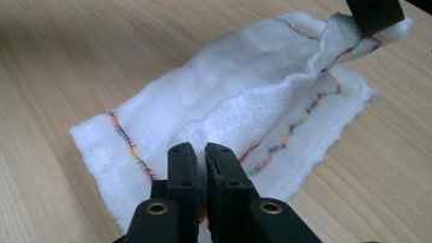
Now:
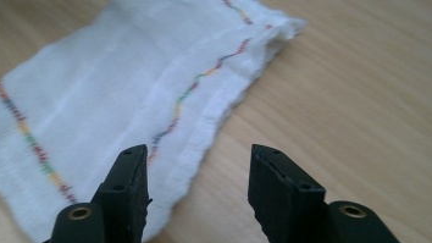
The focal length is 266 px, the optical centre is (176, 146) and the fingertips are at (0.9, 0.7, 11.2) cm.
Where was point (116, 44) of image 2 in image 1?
[215, 82]
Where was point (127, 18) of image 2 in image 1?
[221, 65]
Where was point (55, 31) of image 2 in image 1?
[156, 71]
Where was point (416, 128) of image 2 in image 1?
out of view
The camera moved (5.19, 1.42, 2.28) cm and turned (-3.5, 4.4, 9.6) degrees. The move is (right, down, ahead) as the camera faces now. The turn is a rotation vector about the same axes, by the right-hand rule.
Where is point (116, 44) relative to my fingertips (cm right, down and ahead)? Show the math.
In image 1: (215, 82)
Lens distortion: small
Without the rotation = (215, 82) rotated by (3.5, -4.4, -9.6) degrees = (182, 61)
Parallax in x = 182 - 116 = 66 px
Pixels from centre = 182 - 176 = 6 px
Depth = (focal length × move right - pixels from centre × move ahead) / parallax = (266 × 5.19 - 6 × 2.28) / 66 = (1380.54 - 13.68) / 66 = 1366.86 / 66 = 20.7 cm
Right of the camera = (x - centre x) × depth / focal length = (116 - 176) × 20.7 / 266 = -4.7 cm
Down from the camera = (y - centre y) × depth / focal length = (44 - 146) × 20.7 / 266 = -7.9 cm
From the fingertips = (right, down, depth) - fingertips = (-4.7, -7.9, 20.7) - (0.9, 0.7, 11.2) = (-5.6, -8.6, 9.5) cm
Is that point where the fingertips would close? no
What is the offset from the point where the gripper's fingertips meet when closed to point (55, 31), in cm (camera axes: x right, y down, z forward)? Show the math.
In image 1: (156, 71)
Lens distortion: small
Without the rotation = (156, 71) rotated by (3.5, -4.4, -9.6) degrees = (121, 59)
Parallax in x = 121 - 55 = 66 px
Pixels from centre = 121 - 176 = -55 px
Depth = (focal length × move right - pixels from centre × move ahead) / parallax = (266 × 5.19 - (-55) × 2.28) / 66 = (1380.54 - (-125.4)) / 66 = 1505.94 / 66 = 22.8 cm
Right of the camera = (x - centre x) × depth / focal length = (55 - 176) × 22.8 / 266 = -10.4 cm
Down from the camera = (y - centre y) × depth / focal length = (31 - 146) × 22.8 / 266 = -9.9 cm
From the fingertips = (right, down, depth) - fingertips = (-10.4, -9.9, 22.8) - (0.9, 0.7, 11.2) = (-11.3, -10.6, 11.6) cm
Is that point where the fingertips would close? no
